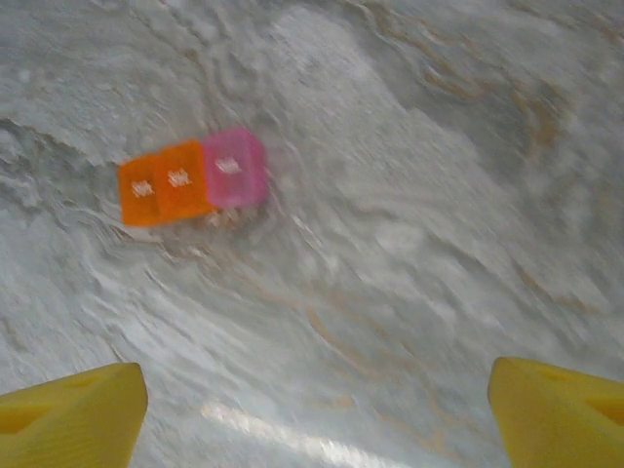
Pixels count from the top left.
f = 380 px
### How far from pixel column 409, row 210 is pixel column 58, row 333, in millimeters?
244 millimeters

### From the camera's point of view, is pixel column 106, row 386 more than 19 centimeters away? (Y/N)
N

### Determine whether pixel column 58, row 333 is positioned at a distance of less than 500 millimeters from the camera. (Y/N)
Y

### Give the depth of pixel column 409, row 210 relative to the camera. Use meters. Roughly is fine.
0.19 meters

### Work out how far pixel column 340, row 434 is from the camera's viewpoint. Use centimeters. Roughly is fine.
19 centimeters

